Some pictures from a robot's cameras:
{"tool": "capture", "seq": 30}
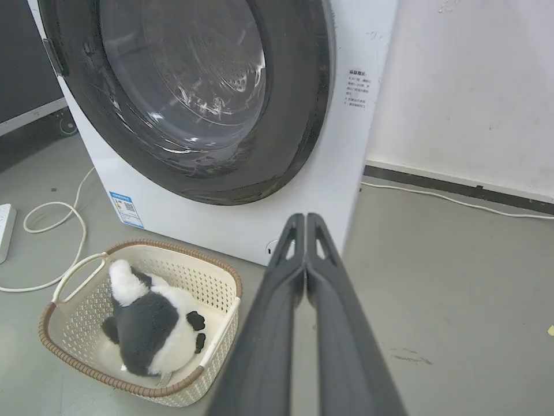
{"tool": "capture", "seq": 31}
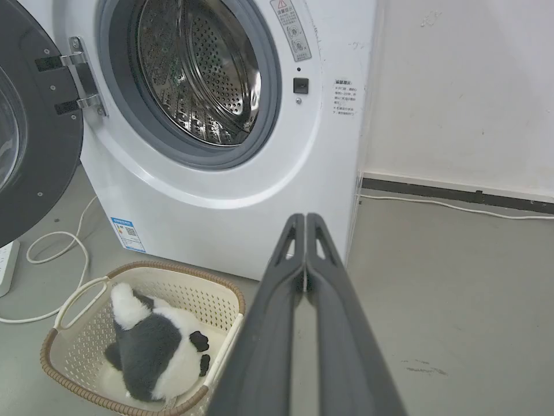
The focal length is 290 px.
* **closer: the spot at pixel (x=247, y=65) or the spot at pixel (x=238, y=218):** the spot at pixel (x=238, y=218)
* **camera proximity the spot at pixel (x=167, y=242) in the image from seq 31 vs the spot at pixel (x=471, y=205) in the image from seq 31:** the spot at pixel (x=167, y=242) in the image from seq 31
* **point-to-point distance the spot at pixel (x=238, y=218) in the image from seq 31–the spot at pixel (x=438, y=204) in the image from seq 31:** 743 mm
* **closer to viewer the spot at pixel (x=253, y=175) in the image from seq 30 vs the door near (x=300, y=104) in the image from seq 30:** the door near (x=300, y=104) in the image from seq 30
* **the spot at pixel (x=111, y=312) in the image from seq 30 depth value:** 603 mm
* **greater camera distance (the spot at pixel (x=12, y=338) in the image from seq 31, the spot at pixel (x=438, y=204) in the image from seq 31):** the spot at pixel (x=438, y=204) in the image from seq 31
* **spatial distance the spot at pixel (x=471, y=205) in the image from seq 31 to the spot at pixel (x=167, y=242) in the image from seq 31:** 966 mm
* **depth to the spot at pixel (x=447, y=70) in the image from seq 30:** 748 mm
